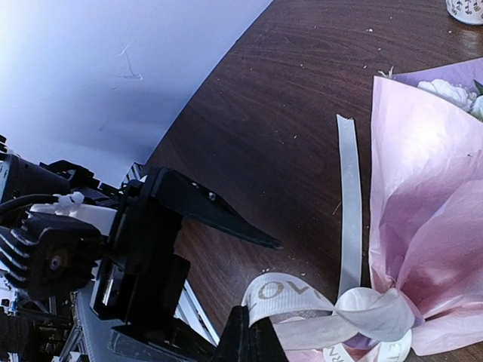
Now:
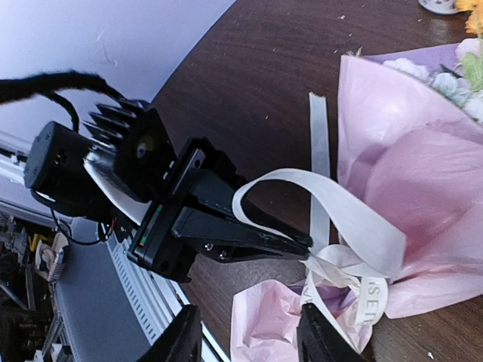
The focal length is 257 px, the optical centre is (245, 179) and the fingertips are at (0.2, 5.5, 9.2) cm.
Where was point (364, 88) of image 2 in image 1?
[401, 115]
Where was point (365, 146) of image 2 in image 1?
[402, 180]
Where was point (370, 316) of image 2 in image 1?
[393, 358]
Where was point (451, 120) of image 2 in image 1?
out of view
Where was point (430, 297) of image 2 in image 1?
[461, 335]
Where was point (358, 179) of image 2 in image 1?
[394, 214]
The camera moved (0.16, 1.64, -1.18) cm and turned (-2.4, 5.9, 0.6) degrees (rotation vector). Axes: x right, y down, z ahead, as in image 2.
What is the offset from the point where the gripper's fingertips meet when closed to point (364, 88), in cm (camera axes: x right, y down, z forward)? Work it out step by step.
In image 1: (401, 115)
Lens distortion: too large to triangulate
Estimated depth ≈ 17.3 cm
Right of the camera ≈ 9.1 cm
Down from the camera ≈ -7.0 cm
Offset = (right, down, depth) − fingertips = (9.1, -7.0, 17.3) − (0.2, 5.5, 9.2) = (8.9, -12.5, 8.1) cm
Would the fingertips close on that exact spot? no
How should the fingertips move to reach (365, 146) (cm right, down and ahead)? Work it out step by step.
In image 1: (402, 180)
Lens distortion: too large to triangulate
Estimated depth ≈ 17.3 cm
Right of the camera ≈ 8.8 cm
Down from the camera ≈ -2.4 cm
Offset = (right, down, depth) − fingertips = (8.8, -2.4, 17.3) − (0.2, 5.5, 9.2) = (8.6, -7.9, 8.1) cm
Would the fingertips close on that exact spot? no
